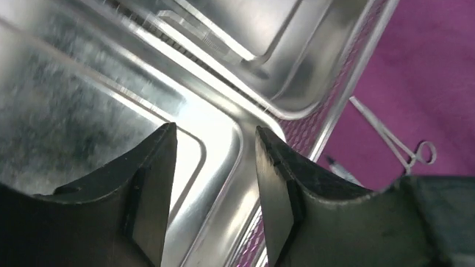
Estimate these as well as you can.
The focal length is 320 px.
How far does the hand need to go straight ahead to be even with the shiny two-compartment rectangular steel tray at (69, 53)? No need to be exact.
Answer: 6 cm
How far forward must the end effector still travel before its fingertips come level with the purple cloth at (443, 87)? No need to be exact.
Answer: 15 cm
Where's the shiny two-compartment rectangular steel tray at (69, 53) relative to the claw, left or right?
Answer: left
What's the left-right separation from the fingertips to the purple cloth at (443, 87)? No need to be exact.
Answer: right 25 cm
